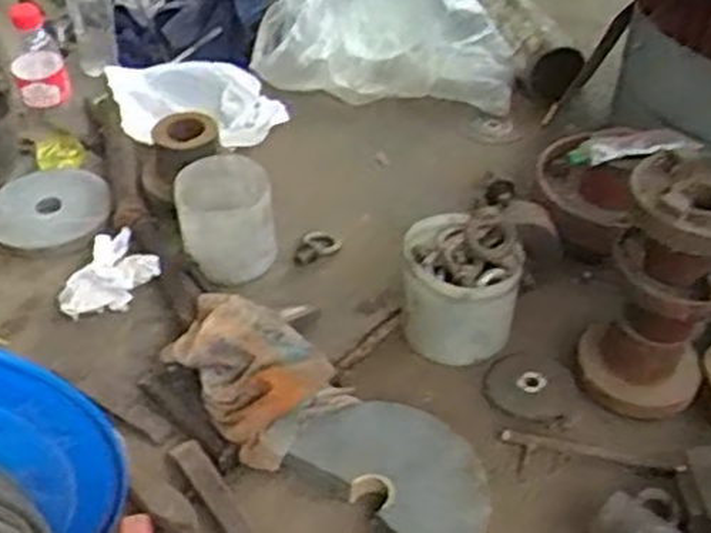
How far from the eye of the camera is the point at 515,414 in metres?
0.830

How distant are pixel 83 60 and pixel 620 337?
2.789 ft

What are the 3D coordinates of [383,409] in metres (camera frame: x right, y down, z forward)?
(0.025, 0.127, 0.793)

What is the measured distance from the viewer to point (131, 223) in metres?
1.005

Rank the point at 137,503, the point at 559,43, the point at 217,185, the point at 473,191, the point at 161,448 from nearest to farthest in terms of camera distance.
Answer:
the point at 137,503 < the point at 161,448 < the point at 217,185 < the point at 473,191 < the point at 559,43

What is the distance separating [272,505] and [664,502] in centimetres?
32.5

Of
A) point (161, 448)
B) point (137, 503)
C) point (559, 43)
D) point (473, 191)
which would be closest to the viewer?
point (137, 503)

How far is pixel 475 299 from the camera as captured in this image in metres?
0.815

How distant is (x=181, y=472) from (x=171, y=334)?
0.170 metres

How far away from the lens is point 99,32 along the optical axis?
4.090 feet

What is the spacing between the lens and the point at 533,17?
126.4 centimetres

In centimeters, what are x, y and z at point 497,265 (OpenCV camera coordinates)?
(13.6, -0.1, 85.1)

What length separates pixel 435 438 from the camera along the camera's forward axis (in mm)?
773

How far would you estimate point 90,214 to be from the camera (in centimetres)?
102.0

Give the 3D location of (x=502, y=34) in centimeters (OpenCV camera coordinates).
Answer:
(20.4, -32.1, 123.7)

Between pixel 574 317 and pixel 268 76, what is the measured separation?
0.536 m

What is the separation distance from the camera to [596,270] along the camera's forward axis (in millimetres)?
954

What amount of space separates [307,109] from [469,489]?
2.033 feet

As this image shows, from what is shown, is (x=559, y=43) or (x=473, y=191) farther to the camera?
(x=559, y=43)

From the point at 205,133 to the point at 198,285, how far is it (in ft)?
0.580

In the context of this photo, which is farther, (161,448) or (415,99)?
(415,99)

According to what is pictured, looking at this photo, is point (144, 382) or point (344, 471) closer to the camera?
point (344, 471)

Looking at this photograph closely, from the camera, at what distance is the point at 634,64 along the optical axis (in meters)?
1.080
